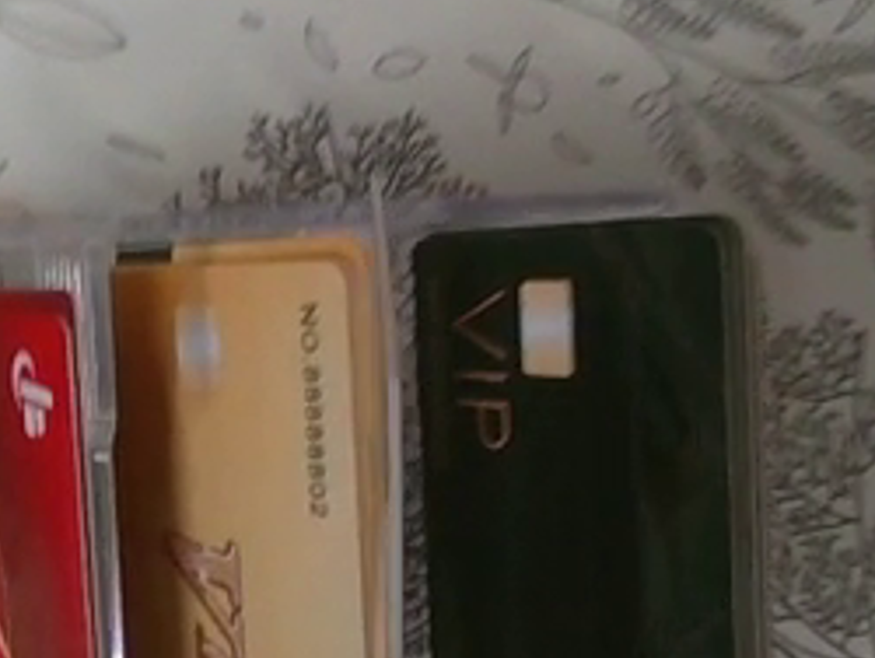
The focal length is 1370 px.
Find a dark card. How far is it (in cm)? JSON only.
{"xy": [582, 348], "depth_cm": 15.0}
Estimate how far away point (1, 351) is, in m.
0.18
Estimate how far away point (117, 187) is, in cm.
21.1
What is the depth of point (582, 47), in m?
0.21
